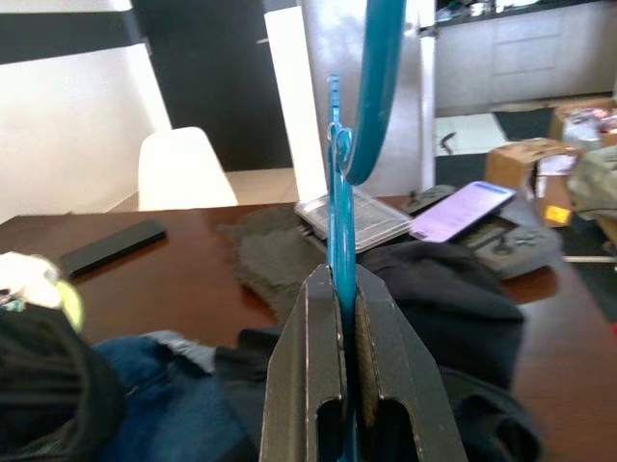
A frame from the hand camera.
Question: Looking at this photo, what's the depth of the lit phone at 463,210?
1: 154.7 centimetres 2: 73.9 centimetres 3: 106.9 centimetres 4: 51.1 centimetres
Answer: 4: 51.1 centimetres

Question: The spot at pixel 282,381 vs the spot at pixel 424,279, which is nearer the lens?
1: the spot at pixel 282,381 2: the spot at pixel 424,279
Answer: 1: the spot at pixel 282,381

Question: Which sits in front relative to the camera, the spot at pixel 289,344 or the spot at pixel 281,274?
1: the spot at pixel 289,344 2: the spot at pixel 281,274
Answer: 1: the spot at pixel 289,344

